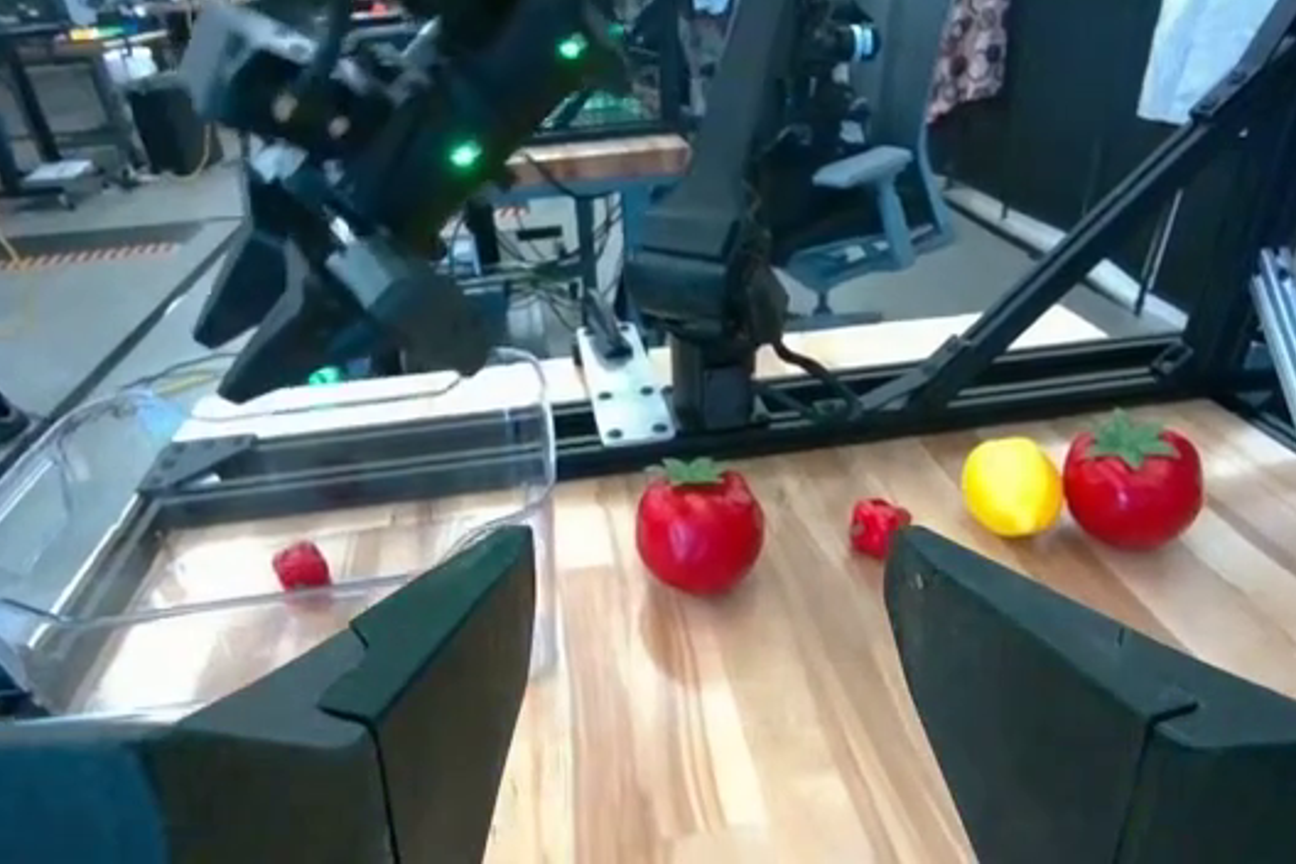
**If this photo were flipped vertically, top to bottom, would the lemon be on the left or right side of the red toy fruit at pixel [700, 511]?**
right

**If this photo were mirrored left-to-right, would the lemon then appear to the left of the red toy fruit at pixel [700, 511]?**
yes

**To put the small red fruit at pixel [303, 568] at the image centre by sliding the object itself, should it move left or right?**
right

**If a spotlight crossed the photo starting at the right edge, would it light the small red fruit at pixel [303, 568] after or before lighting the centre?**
after

